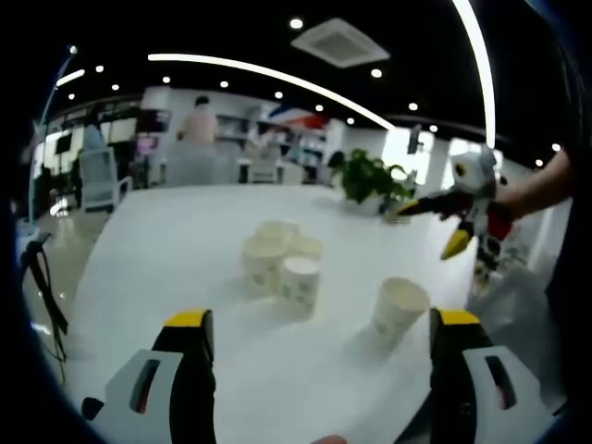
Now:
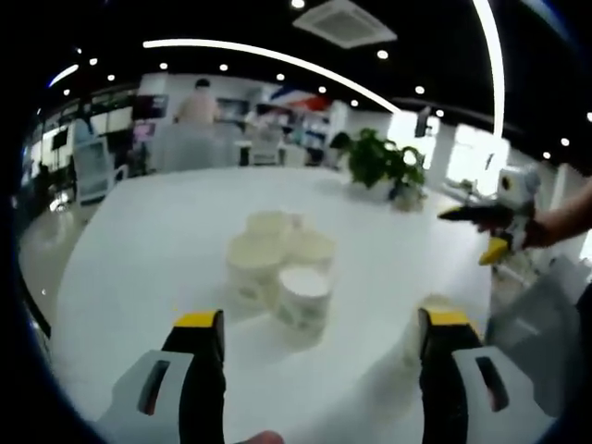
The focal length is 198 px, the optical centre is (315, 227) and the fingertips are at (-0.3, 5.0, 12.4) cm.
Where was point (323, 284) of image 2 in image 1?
[315, 268]
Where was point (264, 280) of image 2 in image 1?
[271, 268]
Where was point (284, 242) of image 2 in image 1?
[286, 242]
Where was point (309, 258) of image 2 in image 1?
[306, 251]
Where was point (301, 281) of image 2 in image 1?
[299, 266]
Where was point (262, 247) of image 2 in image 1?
[270, 244]
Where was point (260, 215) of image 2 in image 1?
[266, 224]
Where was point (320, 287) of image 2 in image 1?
[313, 269]
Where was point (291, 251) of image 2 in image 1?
[293, 247]
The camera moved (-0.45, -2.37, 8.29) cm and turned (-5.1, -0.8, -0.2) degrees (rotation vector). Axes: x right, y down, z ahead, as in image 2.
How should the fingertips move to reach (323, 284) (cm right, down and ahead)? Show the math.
In image 1: (315, 268)
Lens distortion: small
With the camera's turn undone = (315, 268) rotated by (5.1, 0.8, 0.2) degrees = (318, 250)
Shift in y = 250 − 284 = -34 px
Pixels from centre = 250 − 227 = 23 px
Depth = (focal length × move down − pixels from centre × move ahead) / shift = (198 × (-2.37) − 23 × 8.29) / (-34) = (-469.26 − 190.67) / (-34) = -659.93 / (-34) = 19.4 cm
Right of the camera ≈ 0.8 cm
Down from the camera ≈ 5.8 cm
Offset = (right, down, depth) − fingertips = (0.8, 5.8, 19.4) − (-0.3, 5.0, 12.4) = (1.1, 0.8, 7.0) cm
Between the fingers? no
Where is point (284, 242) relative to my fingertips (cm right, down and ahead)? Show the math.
In image 1: (286, 242)
Lens distortion: small
With the camera's turn undone = (286, 242) rotated by (5.1, 0.8, 0.2) degrees = (289, 224)
Shift in y = 224 − 242 = -18 px
Pixels from centre = 224 − 227 = -3 px
Depth = (focal length × move down − pixels from centre × move ahead) / shift = (198 × (-2.37) − (-3) × 8.29) / (-18) = (-469.26 − (-24.87)) / (-18) = -444.39 / (-18) = 24.7 cm
Right of the camera ≈ -4.0 cm
Down from the camera ≈ 2.0 cm
Offset = (right, down, depth) − fingertips = (-4.0, 2.0, 24.7) − (-0.3, 5.0, 12.4) = (-3.7, -3.0, 12.3) cm
Between the fingers? no
